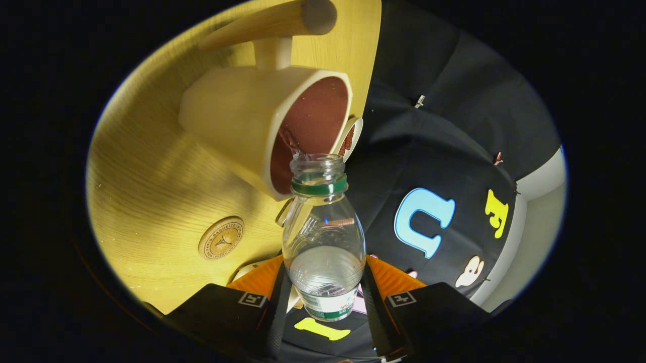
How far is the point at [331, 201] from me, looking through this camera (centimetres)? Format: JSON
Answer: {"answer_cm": 9.0}
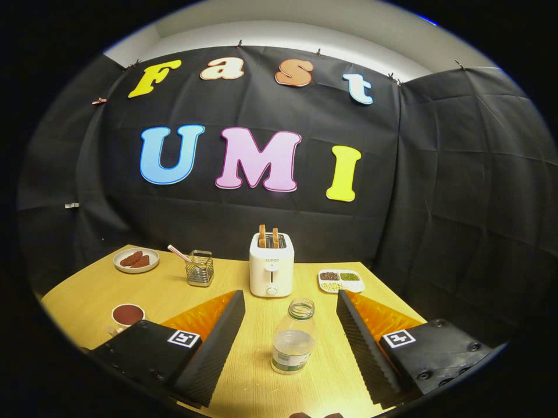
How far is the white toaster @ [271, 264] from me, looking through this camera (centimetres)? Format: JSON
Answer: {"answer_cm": 46.0}
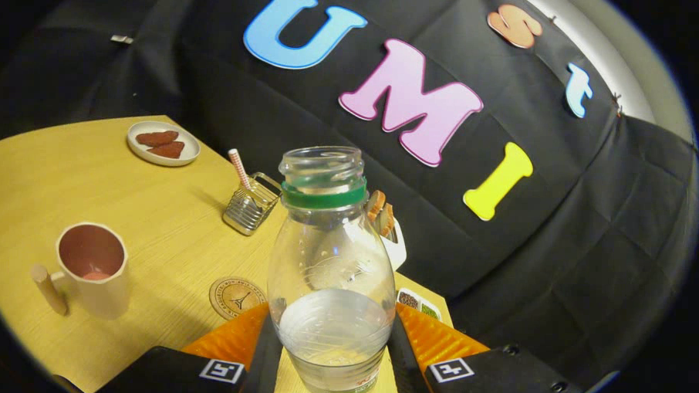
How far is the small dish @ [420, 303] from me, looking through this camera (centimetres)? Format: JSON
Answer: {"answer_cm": 56.8}
